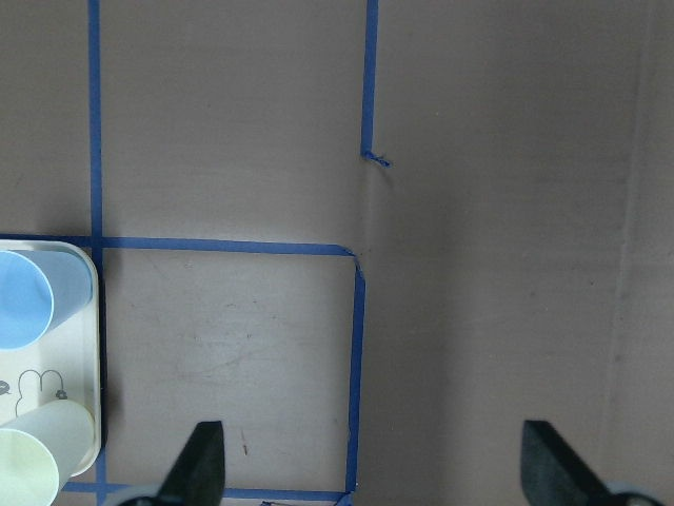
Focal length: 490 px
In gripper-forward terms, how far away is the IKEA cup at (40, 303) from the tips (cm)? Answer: 27.8
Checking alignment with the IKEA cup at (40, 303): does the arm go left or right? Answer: left
